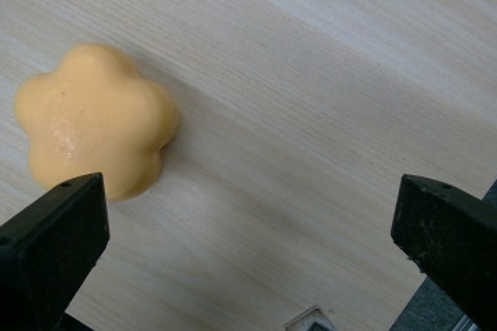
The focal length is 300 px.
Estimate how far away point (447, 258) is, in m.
0.072
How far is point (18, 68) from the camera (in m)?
0.153
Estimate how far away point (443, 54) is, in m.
0.134
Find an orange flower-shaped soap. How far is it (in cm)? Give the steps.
Pixel: (98, 115)
Endpoints: (15, 106), (173, 133)
Apparent size = √((173 − 15)² + (133 − 106)²) = 160 px
Actual size ≈ 6.4 cm
Distance from the camera = focal length × actual size / apparent size = 300 × 6.4 / 160 = 12.0 cm
